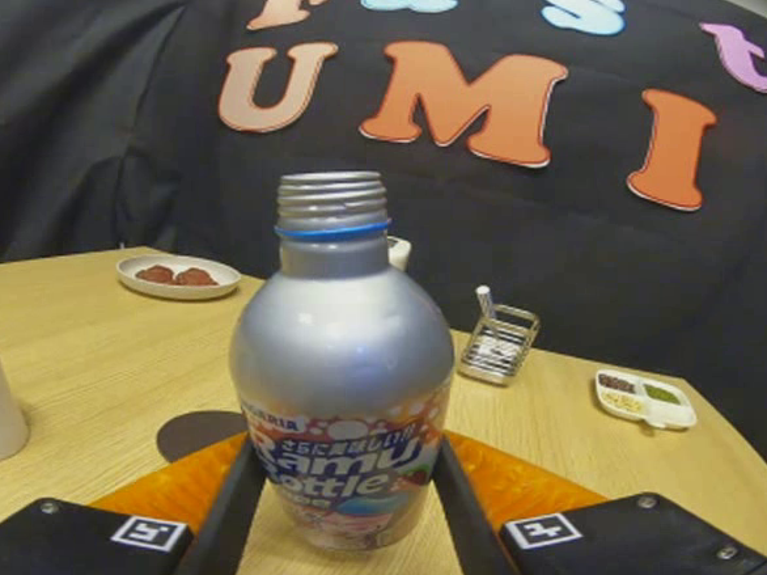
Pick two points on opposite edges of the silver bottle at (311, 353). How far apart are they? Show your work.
Real span ≈ 5.9 cm
Endpoints: (232, 340), (451, 378)
Span in pixels = √((451 - 232)² + (378 - 340)²) = 222 px
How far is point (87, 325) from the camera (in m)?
0.441
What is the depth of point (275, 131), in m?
0.912
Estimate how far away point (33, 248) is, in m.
0.770
